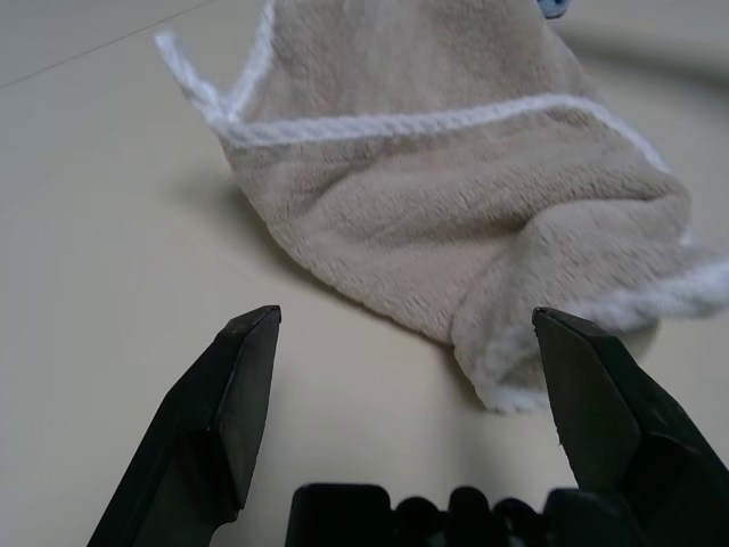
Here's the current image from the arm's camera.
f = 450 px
What distance is the point at column 145, row 500 from the camera at?
A) 18 millimeters
B) 33 millimeters
C) 63 millimeters
-> C
Looking at this photo, what's the depth of the point at column 459, row 285?
A) 189 millimeters
B) 389 millimeters
C) 271 millimeters
-> A
Which is farther from the spot the photo was taken from, the point at column 67, row 35 or the point at column 183, row 157?
A) the point at column 183, row 157
B) the point at column 67, row 35
-> B
Where along the depth axis is the point at column 557, row 471, counting from the camera?
A) 268 millimeters
B) 160 millimeters
-> B
The point at column 229, row 293 vs the point at column 254, row 482: how much deeper into the scene is the first?
A) 34 millimeters
B) 52 millimeters
-> B
Estimate the distance that separates the point at column 67, row 35 and the point at column 254, row 482.
A) 458 millimeters
B) 209 millimeters
C) 96 millimeters
-> A
